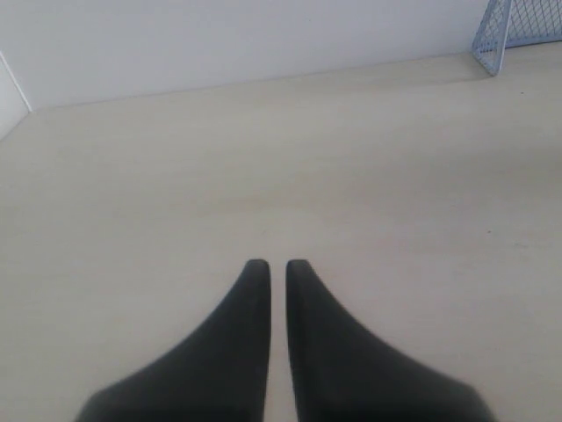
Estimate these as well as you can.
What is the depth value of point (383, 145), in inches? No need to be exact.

~19 in

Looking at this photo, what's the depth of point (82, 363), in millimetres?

~314 mm

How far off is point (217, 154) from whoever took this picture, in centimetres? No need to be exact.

~52 cm

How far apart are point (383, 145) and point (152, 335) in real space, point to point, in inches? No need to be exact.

~12 in

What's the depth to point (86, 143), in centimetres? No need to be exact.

~60 cm

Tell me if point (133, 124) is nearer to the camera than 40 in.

Yes

